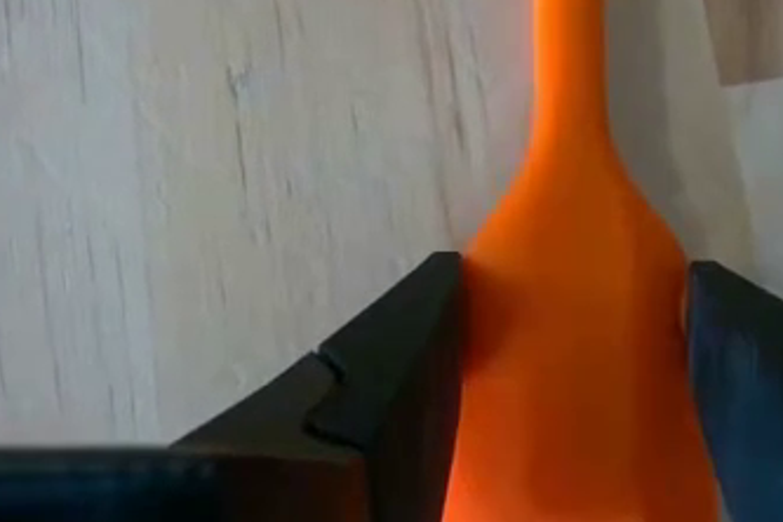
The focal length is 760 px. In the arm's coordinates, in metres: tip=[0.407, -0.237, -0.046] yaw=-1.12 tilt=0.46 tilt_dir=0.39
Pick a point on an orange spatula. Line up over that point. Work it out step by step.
Orange spatula: pixel (581, 487)
Going straight down, the gripper lands at: (571, 305)
Error right in the image ≈ -0.001 m
Error up in the image ≈ -0.022 m
Image right, in the arm's axes = (cos(yaw), sin(yaw)) = (cos(-1.12), sin(-1.12)) = (0.436, -0.900)
Image up, in the arm's axes = (-sin(yaw), cos(yaw)) = (0.900, 0.436)
Move = error right × image right + error up × image up = -0.001 × (0.436, -0.900) + (-0.022) × (0.900, 0.436) = (-0.020, -0.009) m
New position = tip + move = (0.407, -0.237) + (-0.020, -0.009) = (0.387, -0.246) m
Length of the move = √((-0.020)² + (-0.009)²) = 0.022 m
Already lined up (within 0.02 m)? 0.022 ≥ 0.02, so no
